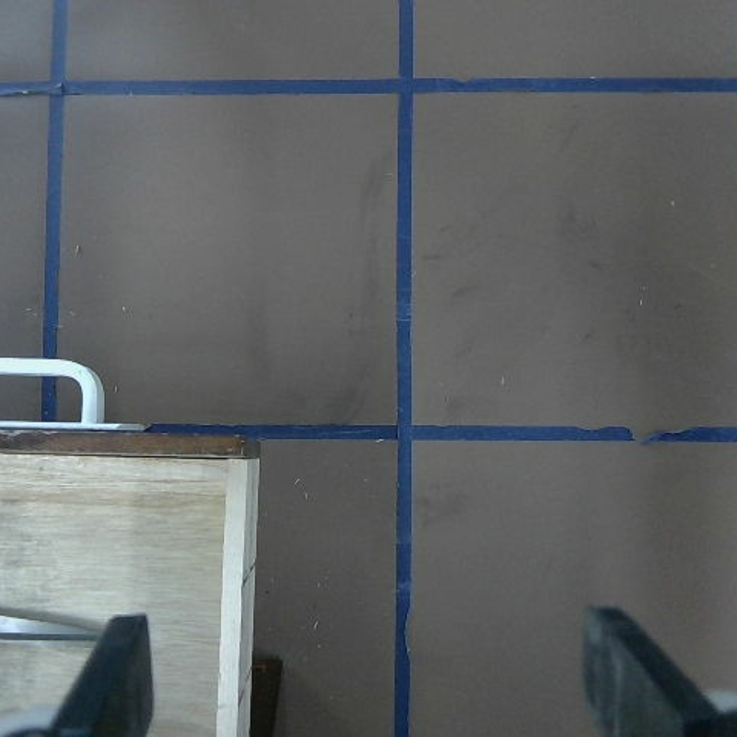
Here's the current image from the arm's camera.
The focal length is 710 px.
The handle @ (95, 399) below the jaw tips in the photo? No.
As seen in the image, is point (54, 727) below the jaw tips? Yes.
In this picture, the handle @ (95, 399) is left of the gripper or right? Left.
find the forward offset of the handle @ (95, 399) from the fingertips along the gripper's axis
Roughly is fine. 18 centimeters forward.
